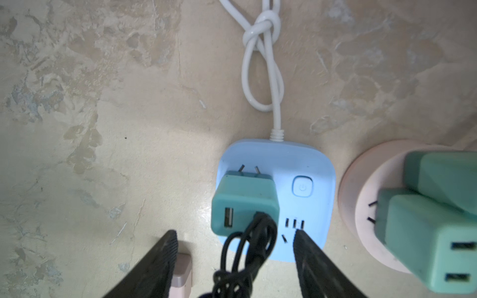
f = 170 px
The camera defines the axes x right, y down, z forward. What's the position of the teal plug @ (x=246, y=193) relative to it in centimetres? (0.6, 2.6, 10.2)
Where would the blue power strip be in the camera's coordinate system (x right, y down, z forward)? Give x, y, z in centimetres. (5.2, 1.7, 13.5)
Could you estimate the x, y, z coordinates of the power button relative to the camera? I'd like them in centimetres, and the axes are x right, y down, z forward. (5.4, 3.0, 13.5)
